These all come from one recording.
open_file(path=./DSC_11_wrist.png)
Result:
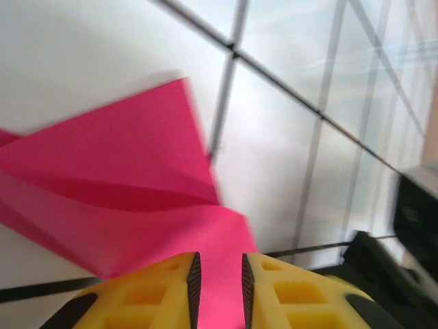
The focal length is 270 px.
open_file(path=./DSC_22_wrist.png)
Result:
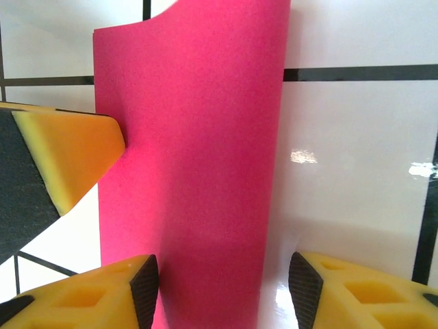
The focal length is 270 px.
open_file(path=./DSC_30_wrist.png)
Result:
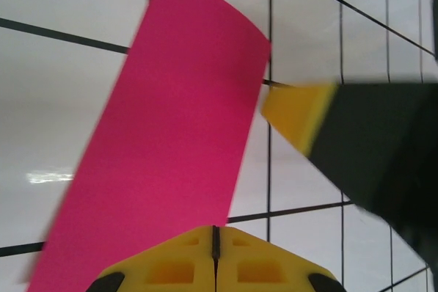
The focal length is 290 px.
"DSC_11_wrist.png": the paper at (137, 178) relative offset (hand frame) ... 30 millimeters to the left, then 26 millimeters up, then 15 millimeters forward
